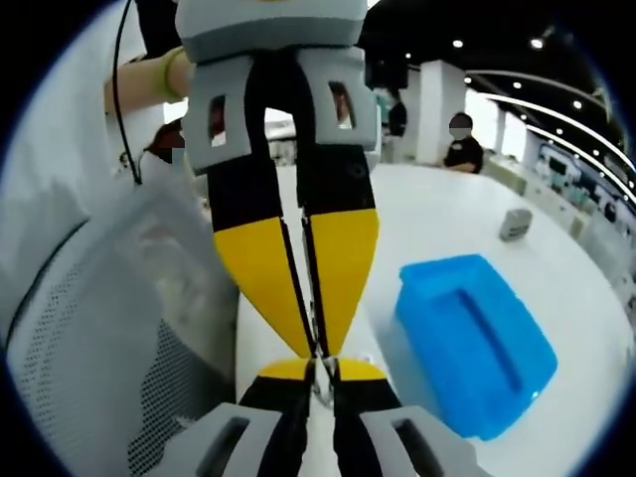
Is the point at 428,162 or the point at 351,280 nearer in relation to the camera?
the point at 351,280

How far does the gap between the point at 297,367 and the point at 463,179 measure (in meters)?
0.911

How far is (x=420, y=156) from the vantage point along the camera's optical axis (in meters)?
3.385

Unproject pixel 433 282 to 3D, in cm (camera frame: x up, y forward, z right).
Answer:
(-3.0, 20.0, 12.0)

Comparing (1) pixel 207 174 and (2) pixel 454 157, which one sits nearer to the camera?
(1) pixel 207 174

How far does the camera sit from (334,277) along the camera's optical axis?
62 mm

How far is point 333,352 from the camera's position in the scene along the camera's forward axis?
66mm

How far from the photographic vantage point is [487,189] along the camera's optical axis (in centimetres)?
62.1

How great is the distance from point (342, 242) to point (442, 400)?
0.161 m

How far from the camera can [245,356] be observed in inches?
6.57

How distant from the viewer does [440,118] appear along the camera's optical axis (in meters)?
2.572

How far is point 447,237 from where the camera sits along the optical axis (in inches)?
12.81

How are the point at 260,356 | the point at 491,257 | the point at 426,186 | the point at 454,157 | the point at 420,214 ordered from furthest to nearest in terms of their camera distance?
1. the point at 454,157
2. the point at 426,186
3. the point at 420,214
4. the point at 491,257
5. the point at 260,356

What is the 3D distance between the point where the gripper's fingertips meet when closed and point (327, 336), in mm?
70

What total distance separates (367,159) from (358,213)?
0.064 feet

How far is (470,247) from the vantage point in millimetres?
301

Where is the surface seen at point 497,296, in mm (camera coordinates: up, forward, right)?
(-46, 166, 192)

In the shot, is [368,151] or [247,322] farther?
[247,322]

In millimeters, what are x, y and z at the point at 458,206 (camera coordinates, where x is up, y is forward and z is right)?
(123, 444, 351)

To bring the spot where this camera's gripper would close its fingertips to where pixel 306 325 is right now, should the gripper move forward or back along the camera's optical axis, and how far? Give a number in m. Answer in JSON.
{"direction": "back", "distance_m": 0.061}

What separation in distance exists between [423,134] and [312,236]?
4.223 m

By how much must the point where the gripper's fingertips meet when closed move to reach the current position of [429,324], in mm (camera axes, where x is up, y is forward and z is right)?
(7, 17, 81)

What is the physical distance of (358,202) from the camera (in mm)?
61

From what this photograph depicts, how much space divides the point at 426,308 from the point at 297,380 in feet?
0.386

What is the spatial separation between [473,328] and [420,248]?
0.150 m

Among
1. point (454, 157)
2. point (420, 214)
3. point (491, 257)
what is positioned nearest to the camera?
point (491, 257)

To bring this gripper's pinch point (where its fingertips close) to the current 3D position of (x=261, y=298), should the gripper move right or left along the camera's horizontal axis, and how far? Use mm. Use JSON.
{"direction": "left", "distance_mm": 21}
